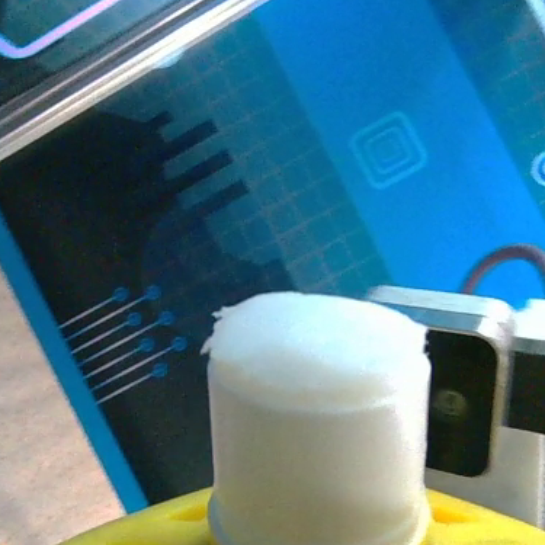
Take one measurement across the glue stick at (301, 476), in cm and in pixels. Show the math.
True span ≈ 2.2 cm
Opposite edges: (215, 476), (423, 476)
Span in the image = 423 − 215 = 208 px
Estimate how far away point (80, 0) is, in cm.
59.9
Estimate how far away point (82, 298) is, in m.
0.741
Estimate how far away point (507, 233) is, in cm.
67.5
